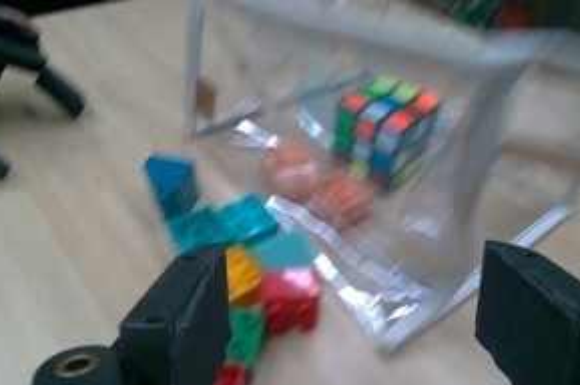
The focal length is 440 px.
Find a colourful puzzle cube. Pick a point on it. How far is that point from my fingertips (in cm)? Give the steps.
Where the fingertips would meet: at (350, 266), depth ~ 11.2 cm
Colourful puzzle cube: at (386, 115), depth ~ 29.9 cm
Ahead = object depth - fingertip depth = 29.9 - 11.2 = 18.7 cm
Right of the fingertips ~ 3.9 cm
Down from the fingertips ~ -9.3 cm
Distance = sqrt(ahead**2 + right**2 + down**2) = sqrt(18.7**2 + 3.9**2 + (-9.3)**2) = 21.2 cm
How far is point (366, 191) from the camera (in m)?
0.299
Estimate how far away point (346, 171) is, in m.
0.342
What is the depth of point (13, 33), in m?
0.337
